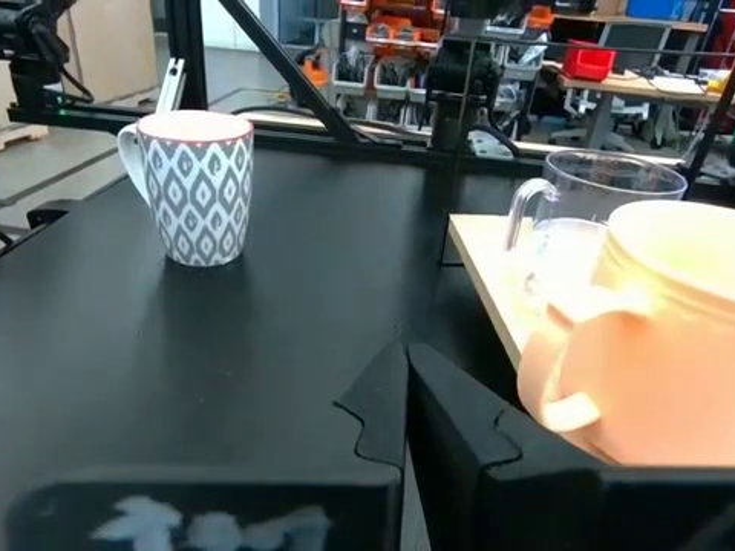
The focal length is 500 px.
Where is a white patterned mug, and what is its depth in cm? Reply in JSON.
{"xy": [184, 147], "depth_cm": 33.9}
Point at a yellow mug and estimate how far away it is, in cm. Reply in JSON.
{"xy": [680, 366], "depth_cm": 15.3}
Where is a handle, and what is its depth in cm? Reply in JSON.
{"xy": [591, 308], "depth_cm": 15.6}
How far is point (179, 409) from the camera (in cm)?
26.9
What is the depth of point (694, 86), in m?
2.193
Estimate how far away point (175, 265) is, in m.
0.400
